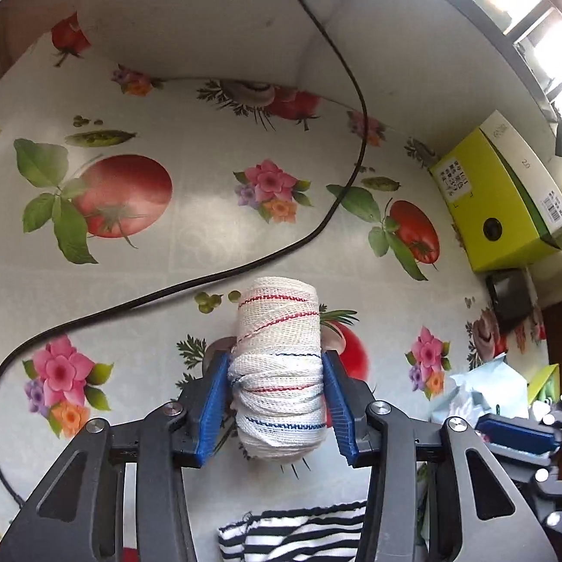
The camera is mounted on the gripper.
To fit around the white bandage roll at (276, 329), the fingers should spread 39 millimetres.
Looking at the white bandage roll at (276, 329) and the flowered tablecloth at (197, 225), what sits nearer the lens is the white bandage roll.
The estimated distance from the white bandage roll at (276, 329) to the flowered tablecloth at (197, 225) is 86 millimetres.
